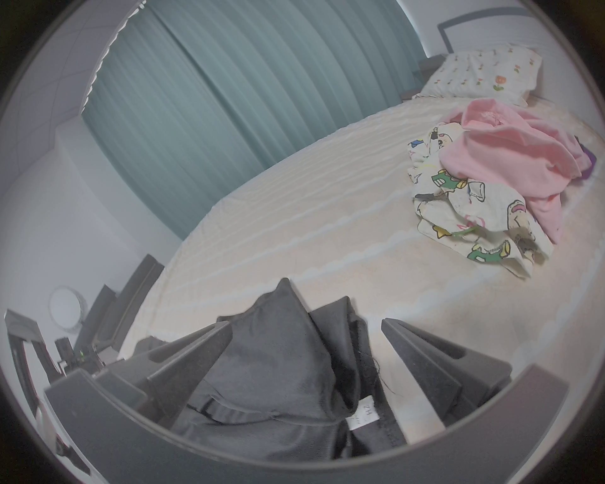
Input: Please compare pixel (246, 138) and pixel (208, 181) and say which is nearer to the camera.
Output: pixel (246, 138)
Input: Check whether pixel (340, 116) lies at a greater depth than pixel (371, 132). Write 1 for yes and 0 for no.
Output: 1
Input: How far is pixel (398, 194) from where the picture was taken?
Output: approximately 21.4 centimetres
Input: Give the 3D distance separating pixel (371, 132) and pixel (285, 248).
Output: approximately 53.3 centimetres
Input: For this image, determine the depth of pixel (323, 202).
Output: approximately 31.1 centimetres
Input: Checking: how far is pixel (285, 248) from my camera right now?
Output: approximately 27.3 centimetres
